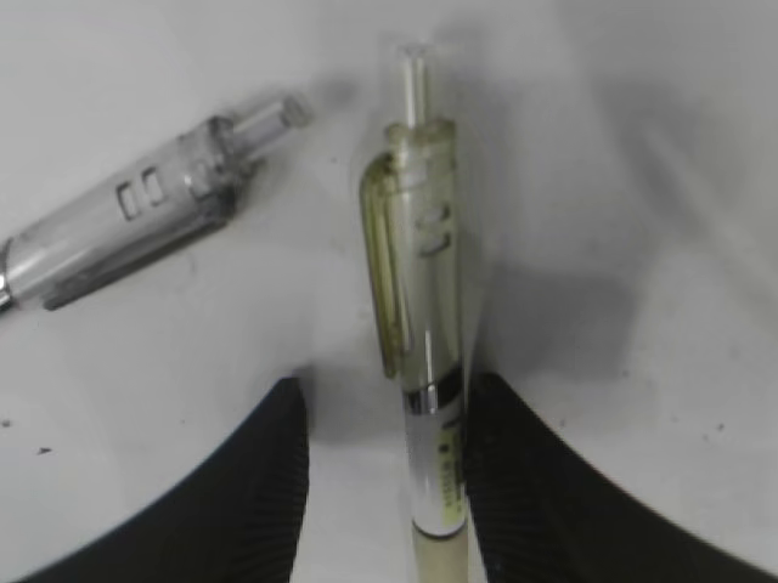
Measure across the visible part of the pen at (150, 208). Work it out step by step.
True size ~ 1.5 cm
Edges: (128, 168), (173, 248)
Size in pixels = sqrt((173 - 128)**2 + (248 - 168)**2) = 92 px
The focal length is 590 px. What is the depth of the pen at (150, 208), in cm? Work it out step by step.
Distance = focal length * true size / size in pixels = 590 * 1.5 / 92 = 9.6 cm
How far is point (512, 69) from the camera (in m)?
0.092
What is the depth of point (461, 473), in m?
0.120
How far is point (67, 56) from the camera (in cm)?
9.3
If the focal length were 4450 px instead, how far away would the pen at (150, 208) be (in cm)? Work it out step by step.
Distance = focal length * true size / size in pixels = 4450 * 1.5 / 92 = 72.6 cm
